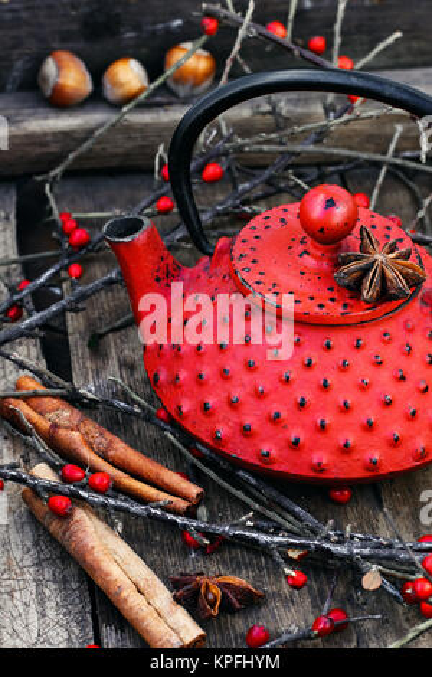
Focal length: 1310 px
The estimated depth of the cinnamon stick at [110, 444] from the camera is 46.1 cm.
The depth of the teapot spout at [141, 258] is 45.9 cm.
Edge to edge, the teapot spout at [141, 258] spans 1.7 cm.
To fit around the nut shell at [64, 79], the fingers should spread 2.2 cm.
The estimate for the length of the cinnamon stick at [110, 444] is 7.6 cm.
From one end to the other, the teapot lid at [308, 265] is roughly 6.3 cm.
